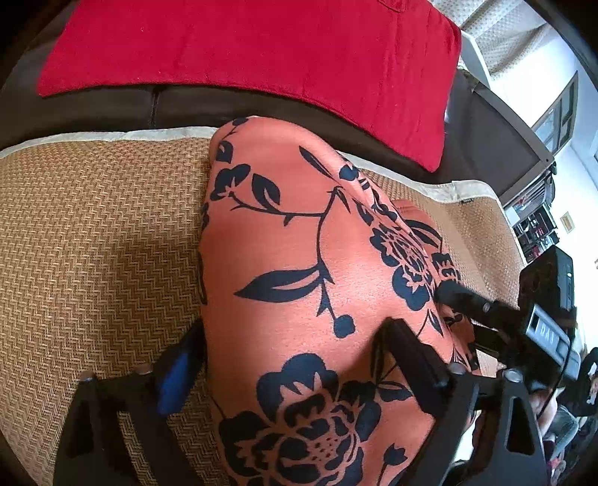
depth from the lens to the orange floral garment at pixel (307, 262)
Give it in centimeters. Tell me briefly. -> 10.3 cm, roughly.
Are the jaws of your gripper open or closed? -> They are open.
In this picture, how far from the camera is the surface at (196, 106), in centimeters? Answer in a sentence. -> It's 25.7 cm away.
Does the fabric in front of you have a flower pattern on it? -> Yes, it has dark flowers and leaves on it.
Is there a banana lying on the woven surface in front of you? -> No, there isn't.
